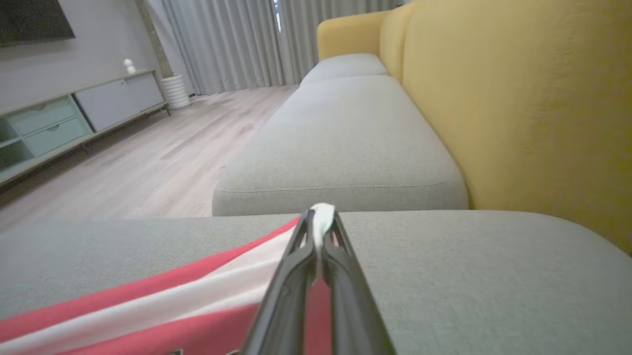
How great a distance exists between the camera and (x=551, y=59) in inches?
11.93

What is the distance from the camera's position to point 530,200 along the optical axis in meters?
0.396

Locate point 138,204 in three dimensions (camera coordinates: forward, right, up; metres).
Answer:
(1.212, -0.901, -0.039)

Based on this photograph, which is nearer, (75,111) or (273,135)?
(273,135)

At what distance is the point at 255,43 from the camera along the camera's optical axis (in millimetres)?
3156

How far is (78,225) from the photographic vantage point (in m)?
0.424

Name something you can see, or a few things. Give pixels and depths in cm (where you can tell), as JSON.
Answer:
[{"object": "wooden floor", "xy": [148, 153], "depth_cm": 182.2}, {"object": "low cabinet", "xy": [73, 113], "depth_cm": 174.9}, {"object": "garment", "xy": [197, 306]}]

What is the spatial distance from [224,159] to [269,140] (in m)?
0.972

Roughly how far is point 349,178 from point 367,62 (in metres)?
1.536

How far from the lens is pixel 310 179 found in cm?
50.5

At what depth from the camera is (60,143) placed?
5.484 ft

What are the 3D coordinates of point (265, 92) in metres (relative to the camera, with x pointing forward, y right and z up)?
(3.093, -0.649, 1.332)

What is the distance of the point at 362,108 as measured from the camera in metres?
0.793

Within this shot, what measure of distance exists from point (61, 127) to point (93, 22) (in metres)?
1.285

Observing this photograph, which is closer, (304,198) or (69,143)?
(304,198)

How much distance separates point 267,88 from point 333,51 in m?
1.246

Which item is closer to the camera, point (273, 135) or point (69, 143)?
point (273, 135)

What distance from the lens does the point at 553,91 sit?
31.2 cm
